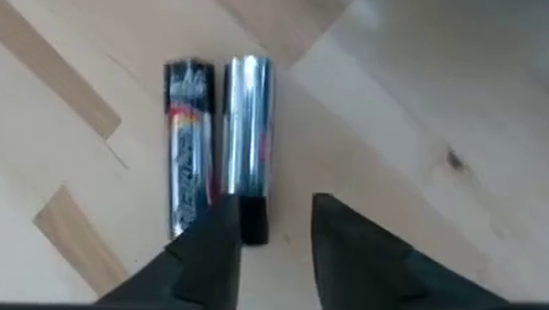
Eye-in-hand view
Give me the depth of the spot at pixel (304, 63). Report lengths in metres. 0.129 metres
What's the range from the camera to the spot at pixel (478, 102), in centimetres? 12.5 centimetres
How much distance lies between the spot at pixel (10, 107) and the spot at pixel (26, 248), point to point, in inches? 1.8 inches
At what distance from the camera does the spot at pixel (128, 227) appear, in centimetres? 13.5 centimetres
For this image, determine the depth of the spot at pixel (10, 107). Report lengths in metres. 0.137 metres
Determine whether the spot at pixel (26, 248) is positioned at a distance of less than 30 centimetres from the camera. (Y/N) Y
